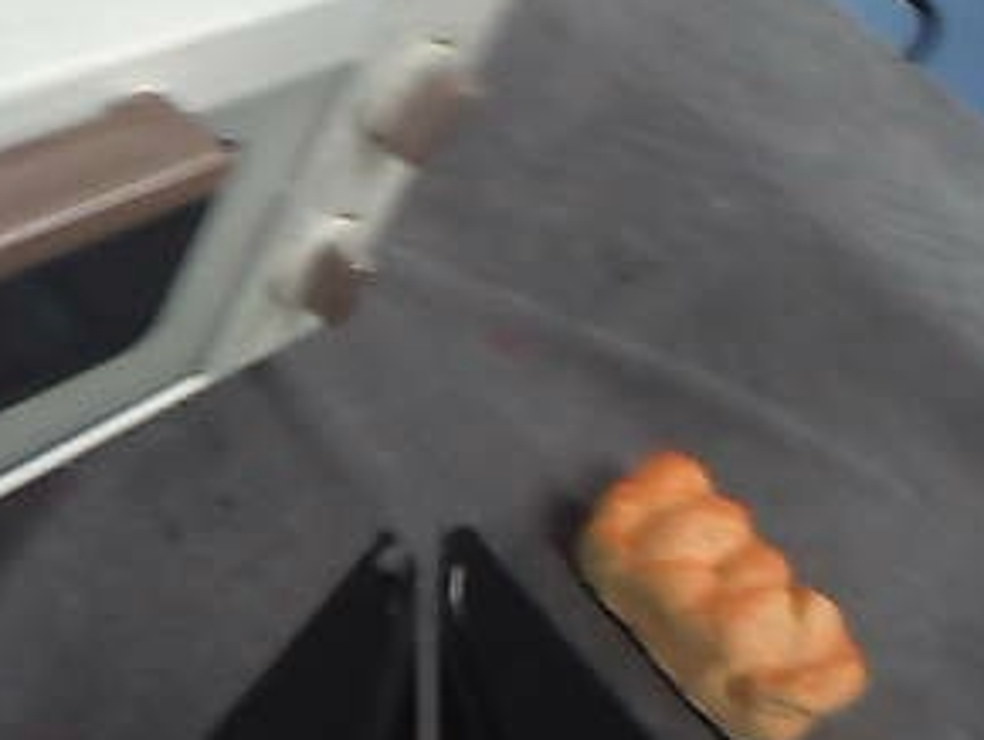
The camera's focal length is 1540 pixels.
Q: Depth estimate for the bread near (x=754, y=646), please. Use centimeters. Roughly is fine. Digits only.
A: 51
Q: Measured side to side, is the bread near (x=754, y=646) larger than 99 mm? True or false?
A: false
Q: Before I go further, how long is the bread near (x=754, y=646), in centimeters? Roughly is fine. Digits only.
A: 10
